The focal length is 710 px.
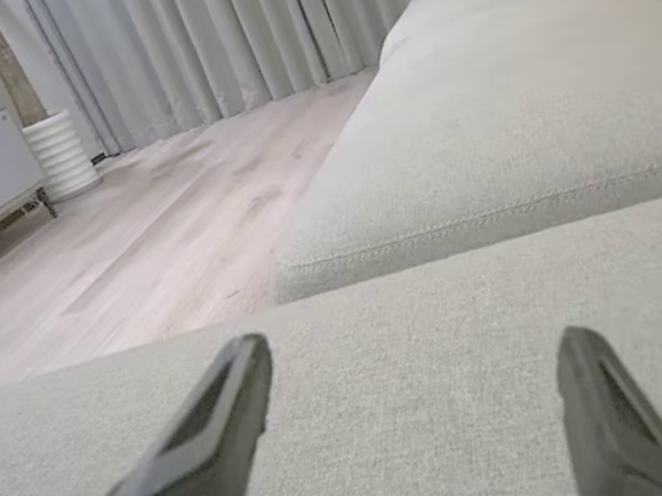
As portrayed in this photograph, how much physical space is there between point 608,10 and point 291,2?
9.363 ft

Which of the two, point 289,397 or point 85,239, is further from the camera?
point 85,239

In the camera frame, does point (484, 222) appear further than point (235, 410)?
Yes

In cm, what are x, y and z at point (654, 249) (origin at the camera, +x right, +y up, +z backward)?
(17.1, 0.0, -36.1)

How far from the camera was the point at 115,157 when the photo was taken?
4.07 metres

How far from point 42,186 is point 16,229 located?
0.825 ft

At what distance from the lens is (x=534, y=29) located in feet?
3.52

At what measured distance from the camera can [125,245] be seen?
2.34 m

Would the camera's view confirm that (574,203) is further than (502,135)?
No

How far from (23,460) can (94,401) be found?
5.5 centimetres

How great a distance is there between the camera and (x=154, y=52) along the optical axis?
154.60 inches

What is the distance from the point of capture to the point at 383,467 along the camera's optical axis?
277 millimetres

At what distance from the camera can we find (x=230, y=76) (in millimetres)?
3895

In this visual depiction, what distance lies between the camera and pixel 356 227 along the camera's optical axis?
672 millimetres

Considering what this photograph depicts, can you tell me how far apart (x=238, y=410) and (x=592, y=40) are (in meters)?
0.91

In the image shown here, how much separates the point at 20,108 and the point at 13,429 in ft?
10.73

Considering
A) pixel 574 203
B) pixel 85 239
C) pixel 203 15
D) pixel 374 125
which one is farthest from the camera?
pixel 203 15

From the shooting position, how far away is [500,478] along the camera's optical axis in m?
0.25

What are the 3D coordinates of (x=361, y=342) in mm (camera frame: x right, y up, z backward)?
(17, -52, -383)

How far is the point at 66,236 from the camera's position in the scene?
2.78 meters

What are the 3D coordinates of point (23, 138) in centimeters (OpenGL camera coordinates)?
(-127.0, 44.9, -312.6)

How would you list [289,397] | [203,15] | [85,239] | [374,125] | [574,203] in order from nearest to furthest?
[289,397], [574,203], [374,125], [85,239], [203,15]

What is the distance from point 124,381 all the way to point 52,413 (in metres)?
0.05
